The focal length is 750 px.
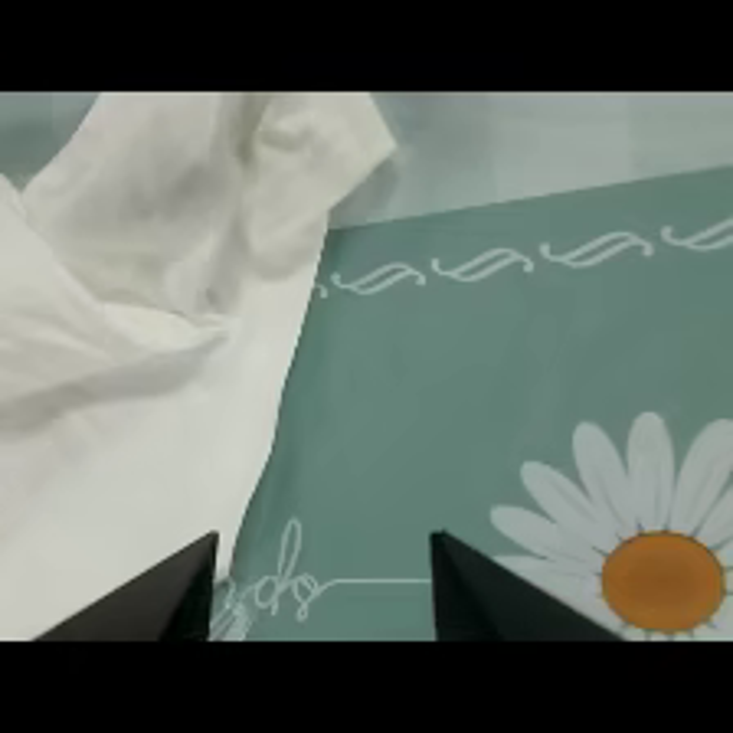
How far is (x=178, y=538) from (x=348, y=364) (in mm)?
109

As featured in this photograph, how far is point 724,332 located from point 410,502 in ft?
0.386

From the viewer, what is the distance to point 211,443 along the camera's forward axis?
0.297 meters

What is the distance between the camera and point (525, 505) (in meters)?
0.264

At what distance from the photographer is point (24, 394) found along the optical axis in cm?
30.6

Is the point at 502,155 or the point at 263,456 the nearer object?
the point at 502,155

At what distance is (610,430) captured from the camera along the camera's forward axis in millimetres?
247

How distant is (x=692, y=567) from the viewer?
0.817ft

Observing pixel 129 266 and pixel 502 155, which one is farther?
pixel 129 266

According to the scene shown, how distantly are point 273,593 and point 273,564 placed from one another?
0.045ft

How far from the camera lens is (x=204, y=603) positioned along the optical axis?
0.178 metres

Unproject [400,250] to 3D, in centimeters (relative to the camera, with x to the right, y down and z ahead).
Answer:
(2.8, -5.4, 25.6)

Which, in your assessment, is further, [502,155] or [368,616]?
[368,616]

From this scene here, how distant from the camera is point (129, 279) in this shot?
0.950 ft

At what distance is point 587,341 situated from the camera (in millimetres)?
243

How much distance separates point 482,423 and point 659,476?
0.059m

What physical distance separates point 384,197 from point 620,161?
7.4 cm

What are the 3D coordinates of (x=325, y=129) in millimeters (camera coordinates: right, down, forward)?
(3, -95, 254)

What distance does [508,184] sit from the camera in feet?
0.784

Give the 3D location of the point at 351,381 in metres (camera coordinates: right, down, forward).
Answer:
(0.012, -0.010, 0.275)

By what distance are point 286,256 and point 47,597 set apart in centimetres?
20.2
